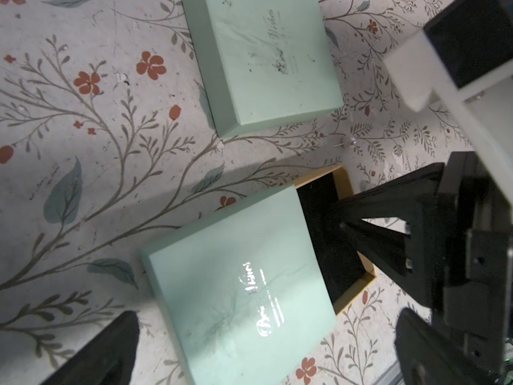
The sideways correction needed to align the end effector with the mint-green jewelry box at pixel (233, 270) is 0.6 inches left.
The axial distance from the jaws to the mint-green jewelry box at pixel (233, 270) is 1.5 inches.
